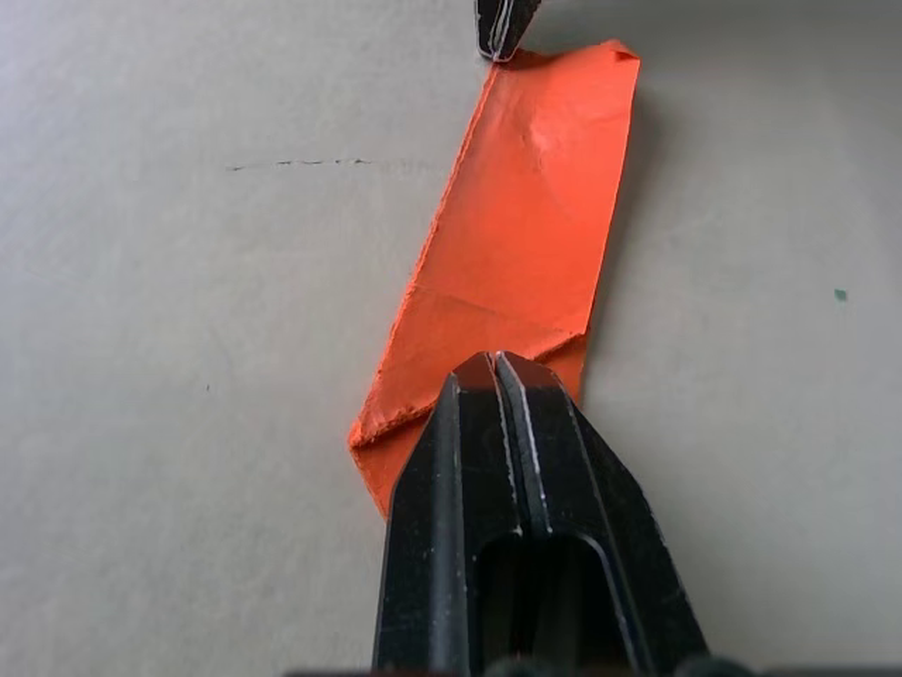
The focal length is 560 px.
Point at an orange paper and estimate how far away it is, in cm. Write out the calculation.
Position in the image: (505, 275)
Opposite edges: (423, 248), (589, 313)
Apparent size = √((589 - 423)² + (313 - 248)²) = 178 px
Actual size ≈ 3.7 cm
Depth = focal length · actual size / apparent size = 560 · 3.7 / 178 = 11.6 cm
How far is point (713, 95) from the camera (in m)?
0.144
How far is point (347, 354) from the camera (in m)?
0.108
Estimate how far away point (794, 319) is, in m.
0.116
